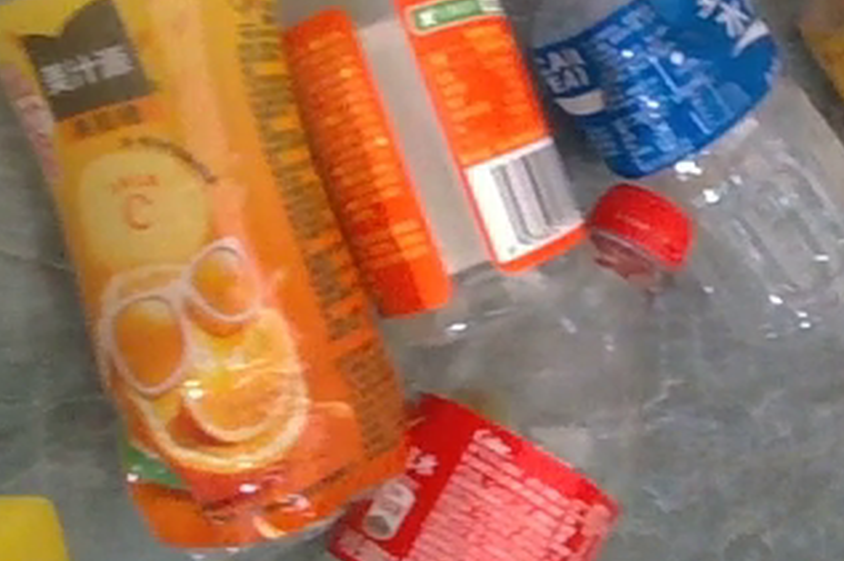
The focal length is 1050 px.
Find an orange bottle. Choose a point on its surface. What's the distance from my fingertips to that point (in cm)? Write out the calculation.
Where the fingertips would meet: at (575, 522), depth ≈ 9.4 cm
Orange bottle: at (163, 214), depth ≈ 21.4 cm
Ahead = object depth - fingertip depth = 21.4 - 9.4 = 12.0 cm
Right of the fingertips ≈ -8.3 cm
Down from the fingertips ≈ -1.9 cm
Total distance = sqrt(ahead^2 + right^2 + down^2) = sqrt(12.0^2 + (-8.3)^2 + (-1.9)^2) = 14.7 cm
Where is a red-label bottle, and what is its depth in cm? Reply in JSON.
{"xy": [469, 519], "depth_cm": 24.5}
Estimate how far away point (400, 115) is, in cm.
24.5
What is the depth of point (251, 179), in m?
0.221
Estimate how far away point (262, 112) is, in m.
0.226
